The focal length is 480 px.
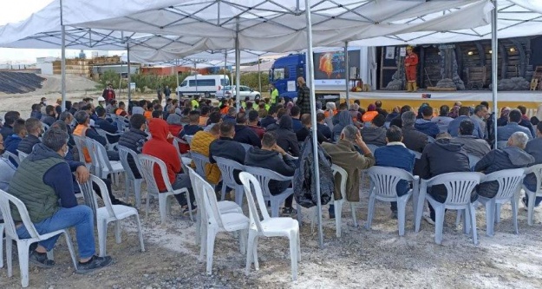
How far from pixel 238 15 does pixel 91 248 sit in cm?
419

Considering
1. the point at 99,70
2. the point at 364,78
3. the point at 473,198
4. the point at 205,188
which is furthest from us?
the point at 99,70

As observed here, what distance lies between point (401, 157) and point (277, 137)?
1596mm

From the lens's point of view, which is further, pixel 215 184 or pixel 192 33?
pixel 192 33

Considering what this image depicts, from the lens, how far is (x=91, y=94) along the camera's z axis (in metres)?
37.2

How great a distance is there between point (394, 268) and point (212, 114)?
4.00m

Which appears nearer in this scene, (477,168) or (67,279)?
(67,279)

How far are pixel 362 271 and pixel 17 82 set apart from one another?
1630 inches

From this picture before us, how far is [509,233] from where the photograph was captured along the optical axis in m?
5.05

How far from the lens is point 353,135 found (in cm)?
504

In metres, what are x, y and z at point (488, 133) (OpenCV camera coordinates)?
(3.00, -0.16, 6.62)

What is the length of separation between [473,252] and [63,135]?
3773 mm

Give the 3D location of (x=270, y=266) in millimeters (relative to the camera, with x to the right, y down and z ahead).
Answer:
(-8, 1055, 4176)

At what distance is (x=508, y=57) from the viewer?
14.0 metres

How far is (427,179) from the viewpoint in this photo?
15.8 feet

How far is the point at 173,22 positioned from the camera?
7172 millimetres

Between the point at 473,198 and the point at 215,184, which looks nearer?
the point at 473,198

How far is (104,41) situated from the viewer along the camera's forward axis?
11.0 meters

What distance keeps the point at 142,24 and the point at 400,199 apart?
445 centimetres

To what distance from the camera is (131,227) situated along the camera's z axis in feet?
17.7

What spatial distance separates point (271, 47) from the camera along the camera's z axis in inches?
350

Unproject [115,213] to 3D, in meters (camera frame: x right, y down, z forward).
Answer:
(-1.41, 0.62, 4.38)

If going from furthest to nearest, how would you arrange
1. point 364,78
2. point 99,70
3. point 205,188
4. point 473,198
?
point 99,70 > point 364,78 > point 473,198 > point 205,188
